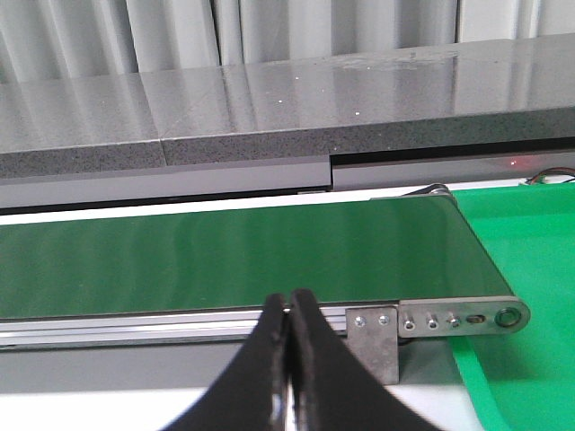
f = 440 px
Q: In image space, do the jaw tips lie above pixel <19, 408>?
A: Yes.
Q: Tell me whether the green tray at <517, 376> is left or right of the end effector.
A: I'd say right.
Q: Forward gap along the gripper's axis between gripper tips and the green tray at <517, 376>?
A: Approximately 154 millimetres.
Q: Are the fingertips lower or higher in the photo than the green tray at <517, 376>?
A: In the photo, the fingertips appear higher than the green tray at <517, 376>.
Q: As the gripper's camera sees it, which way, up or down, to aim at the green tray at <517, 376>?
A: Go down to aim at the green tray at <517, 376>.
